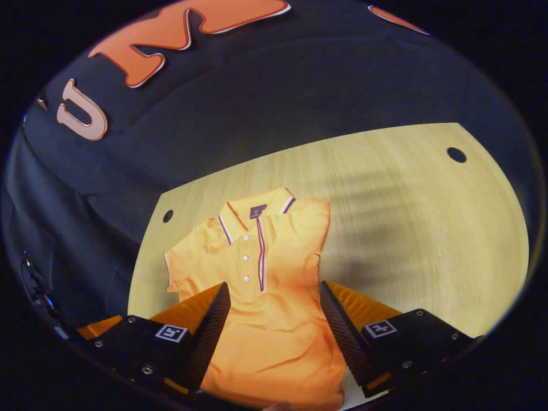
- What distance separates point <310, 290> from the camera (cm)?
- 23.2 centimeters
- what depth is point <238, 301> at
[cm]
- 26.1 centimeters
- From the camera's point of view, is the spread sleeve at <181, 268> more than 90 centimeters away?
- No
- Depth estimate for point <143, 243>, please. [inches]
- 21.6 inches
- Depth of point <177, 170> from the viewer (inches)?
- 21.5 inches
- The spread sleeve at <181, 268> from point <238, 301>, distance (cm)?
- 19.7 centimeters
